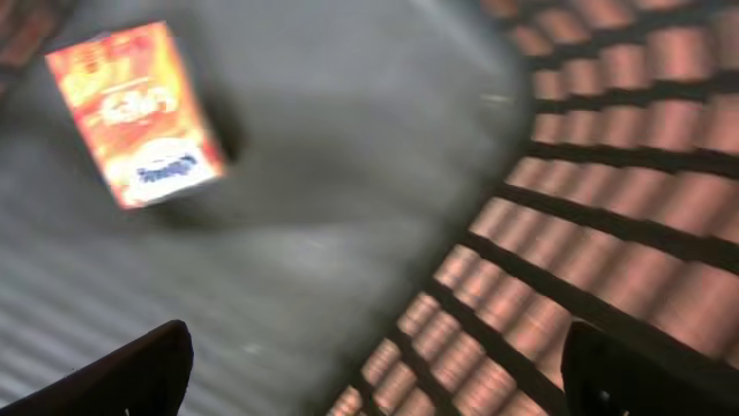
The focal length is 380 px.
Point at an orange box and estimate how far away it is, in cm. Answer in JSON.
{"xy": [136, 110], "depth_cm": 16.9}
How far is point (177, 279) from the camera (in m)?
0.21
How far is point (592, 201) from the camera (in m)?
0.18
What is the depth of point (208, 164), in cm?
17.8
